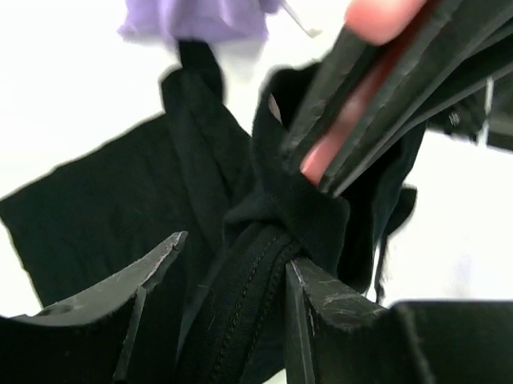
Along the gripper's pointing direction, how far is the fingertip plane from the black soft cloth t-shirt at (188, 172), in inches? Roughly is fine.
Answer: The black soft cloth t-shirt at (188, 172): 10 inches.
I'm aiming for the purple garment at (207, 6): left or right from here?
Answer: It's left for the purple garment at (207, 6).
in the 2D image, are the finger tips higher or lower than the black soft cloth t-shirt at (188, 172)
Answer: In the 2D image, the finger tips appear lower than the black soft cloth t-shirt at (188, 172).
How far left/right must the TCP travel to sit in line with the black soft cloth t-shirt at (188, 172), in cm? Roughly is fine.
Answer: Approximately 7 centimetres to the left.
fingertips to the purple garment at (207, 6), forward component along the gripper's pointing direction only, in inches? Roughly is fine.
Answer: Roughly 16 inches ahead of the tips.
